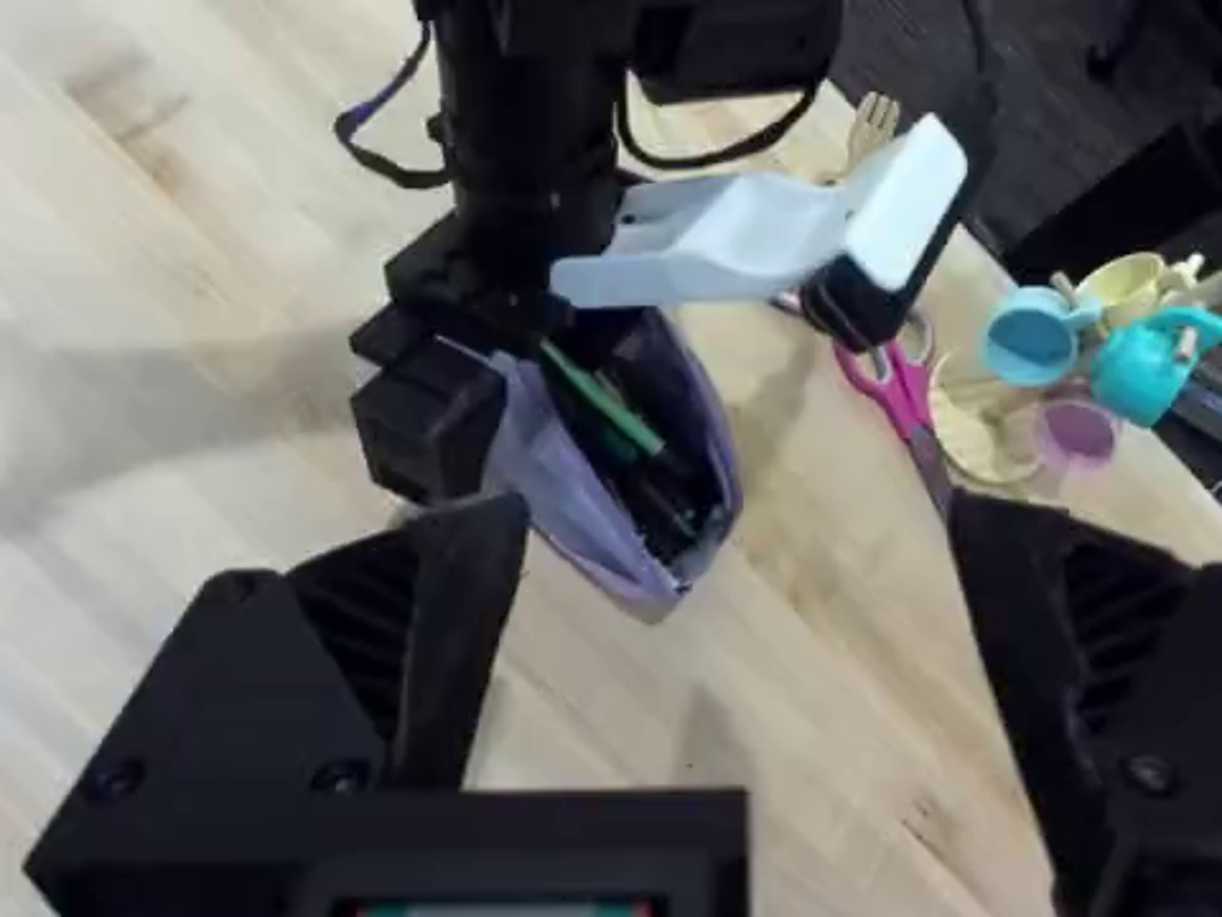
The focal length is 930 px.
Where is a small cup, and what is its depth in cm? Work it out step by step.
Location: (1032, 340)
Edges: (1013, 382), (1057, 293)
Size in pixels = √((1057 − 1013)² + (382 − 293)²) = 99 px
Real size ≈ 6.0 cm
Depth = focal length × real size ÷ size in pixels = 930 × 6.0 ÷ 99 = 56.4 cm
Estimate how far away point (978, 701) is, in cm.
58.4
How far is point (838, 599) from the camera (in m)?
0.57
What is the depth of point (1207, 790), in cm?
10.4
